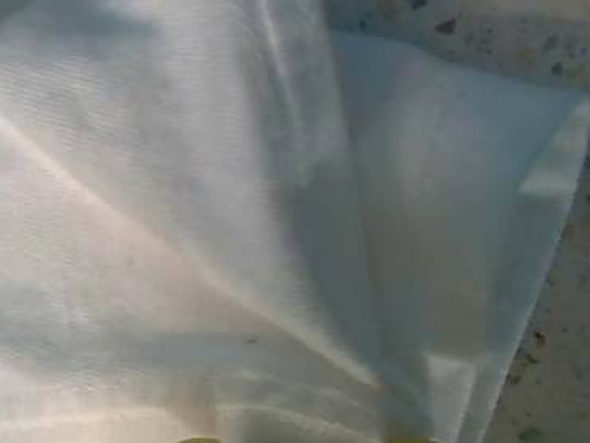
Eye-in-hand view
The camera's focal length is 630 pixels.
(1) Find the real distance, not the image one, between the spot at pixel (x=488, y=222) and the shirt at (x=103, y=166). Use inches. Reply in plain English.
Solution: About 2.3 in, straight-line.
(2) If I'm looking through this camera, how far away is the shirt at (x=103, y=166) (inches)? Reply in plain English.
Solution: About 3.7 in.
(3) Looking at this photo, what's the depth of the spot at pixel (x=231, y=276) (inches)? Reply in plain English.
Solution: 3.6 in from the camera.
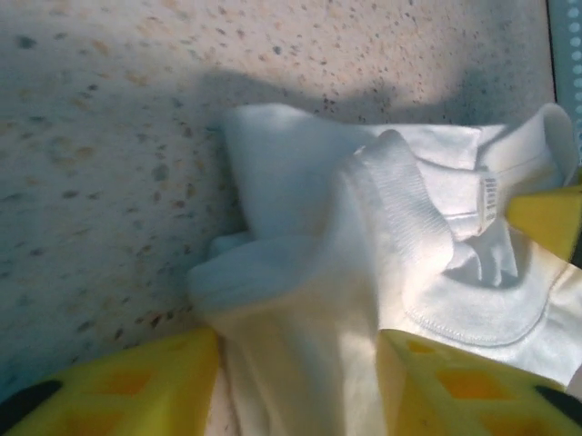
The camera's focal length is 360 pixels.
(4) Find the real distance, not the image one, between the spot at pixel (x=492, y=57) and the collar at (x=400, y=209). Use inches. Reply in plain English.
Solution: About 9.0 in, straight-line.
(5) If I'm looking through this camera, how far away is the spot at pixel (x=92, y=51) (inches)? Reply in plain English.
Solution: About 3.3 in.
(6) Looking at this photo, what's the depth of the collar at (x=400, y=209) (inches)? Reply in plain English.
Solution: 4.8 in from the camera.
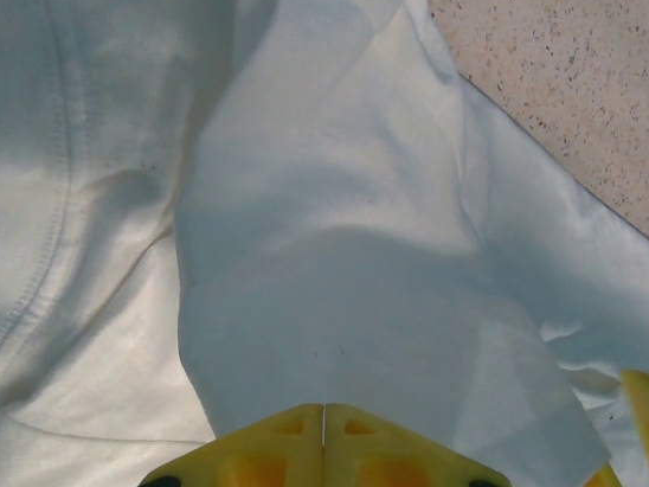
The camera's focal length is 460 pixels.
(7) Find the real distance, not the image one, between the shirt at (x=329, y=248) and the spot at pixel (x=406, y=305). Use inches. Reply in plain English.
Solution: About 1.7 in, straight-line.
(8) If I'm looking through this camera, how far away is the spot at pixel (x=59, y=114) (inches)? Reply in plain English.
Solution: About 5.5 in.
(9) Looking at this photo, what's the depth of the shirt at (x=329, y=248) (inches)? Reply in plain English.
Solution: 6.7 in from the camera.
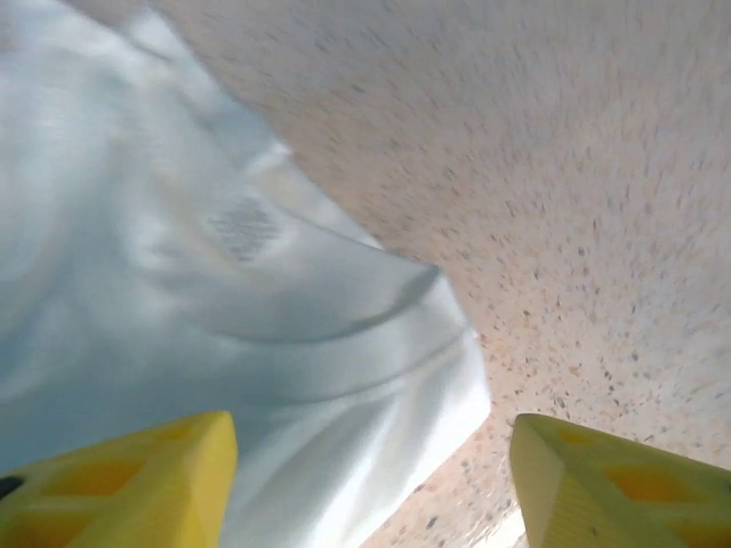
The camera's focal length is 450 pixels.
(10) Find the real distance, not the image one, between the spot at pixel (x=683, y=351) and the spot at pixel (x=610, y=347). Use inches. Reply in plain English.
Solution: About 1.6 in, straight-line.
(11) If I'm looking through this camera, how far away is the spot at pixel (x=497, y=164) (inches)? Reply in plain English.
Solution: About 9.1 in.
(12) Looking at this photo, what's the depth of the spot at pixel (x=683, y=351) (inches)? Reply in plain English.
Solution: 8.6 in from the camera.
